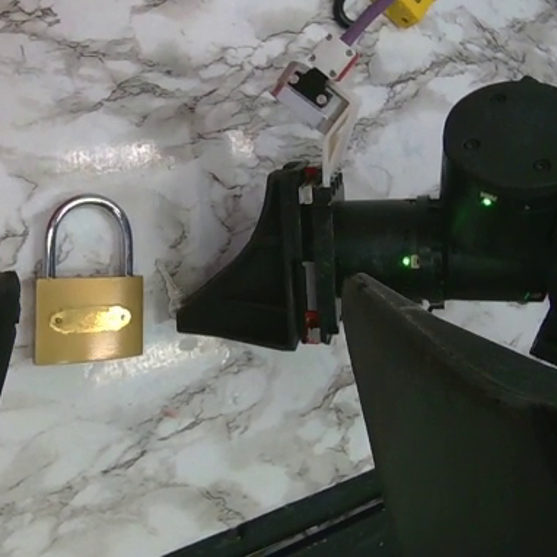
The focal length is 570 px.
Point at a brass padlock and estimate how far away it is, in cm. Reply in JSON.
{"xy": [88, 320], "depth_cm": 33.7}
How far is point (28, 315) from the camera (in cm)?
34.0
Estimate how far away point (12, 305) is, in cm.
14.6
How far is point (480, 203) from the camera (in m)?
0.234
